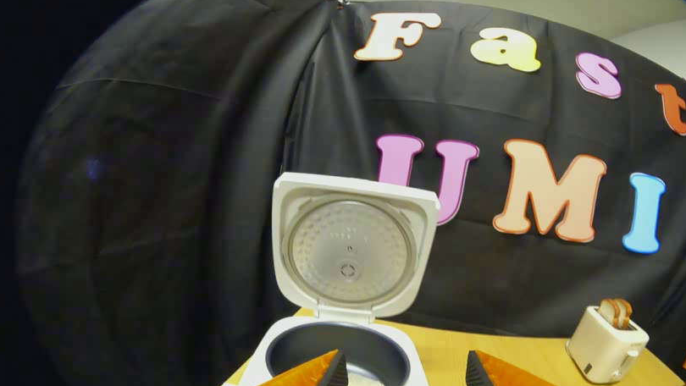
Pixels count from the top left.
Estimate depth: the spot at pixel (272, 273). Tell me briefly.
78.6cm, roughly.
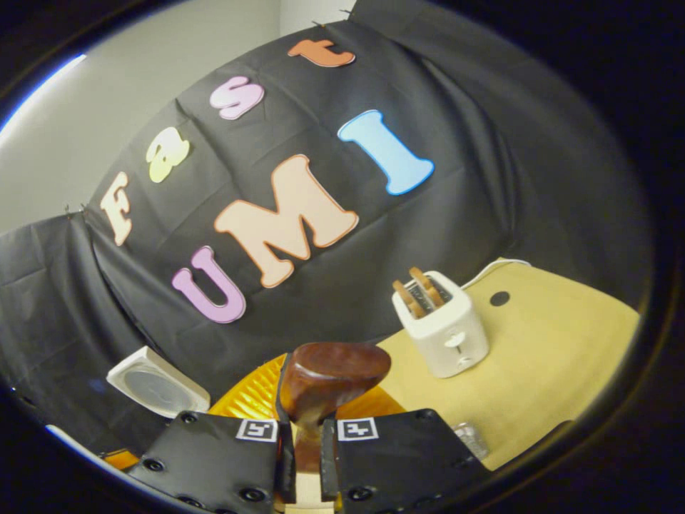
Estimate depth: the spot at pixel (368, 234). Tell me briefly.
64.7cm, roughly.
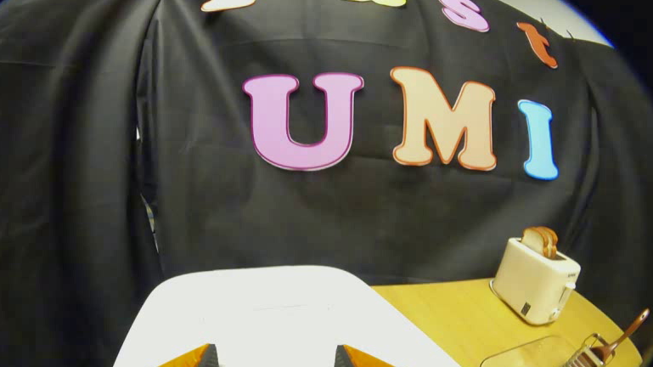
Estimate depth: the spot at pixel (233, 194). Tell me briefly.
64.0cm, roughly.
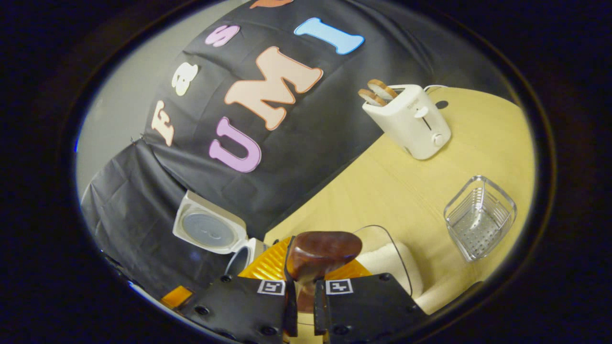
Estimate depth: the spot at pixel (236, 149). Tell me briefly.
67.6cm, roughly.
